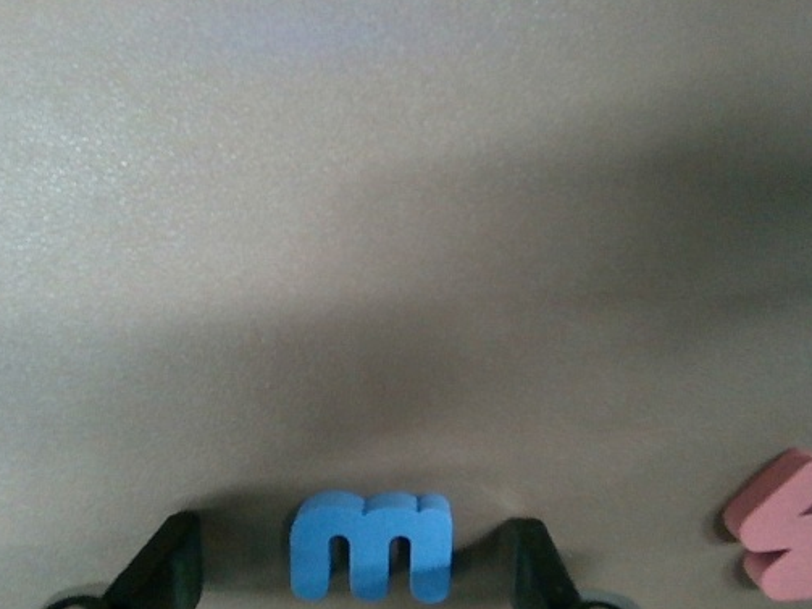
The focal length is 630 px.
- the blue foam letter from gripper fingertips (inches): 1
